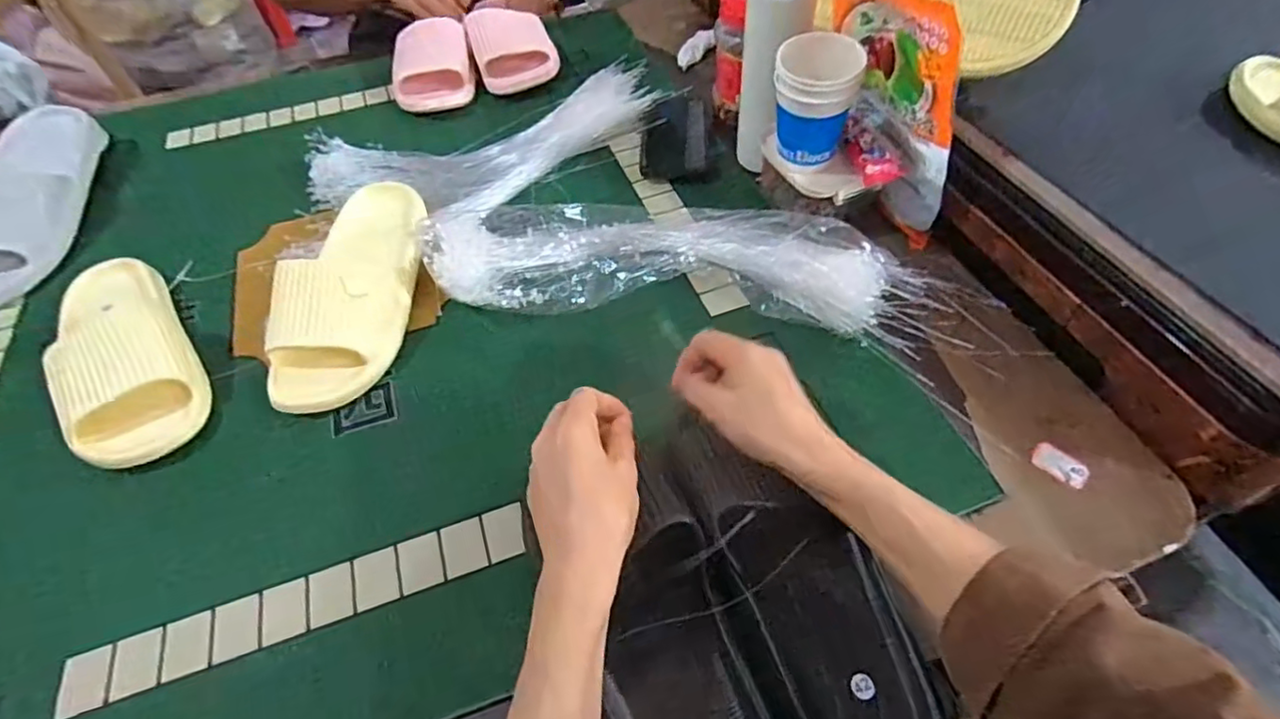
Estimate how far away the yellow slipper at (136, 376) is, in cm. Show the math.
Opposite edges: (77, 275), (159, 458)
True size parallel to the image plane: about 17.8 cm
Size in the image = sqrt((159 - 77)^2 + (458 - 275)^2) = 201 px
Focal length: about 620 px
Distance = focal length * true size / size in the image = 620 * 17.8 / 201 = 54.9 cm
